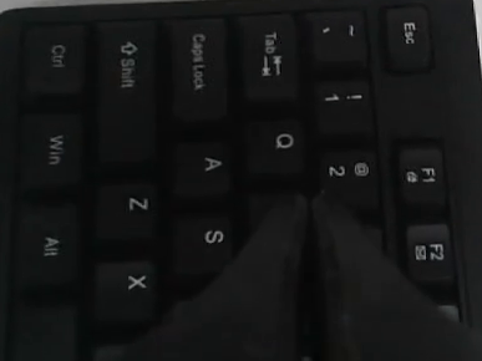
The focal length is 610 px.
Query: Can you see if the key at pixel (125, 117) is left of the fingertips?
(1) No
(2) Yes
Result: 2
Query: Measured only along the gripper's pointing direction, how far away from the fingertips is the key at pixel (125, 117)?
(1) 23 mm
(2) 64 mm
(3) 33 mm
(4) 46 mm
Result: 4
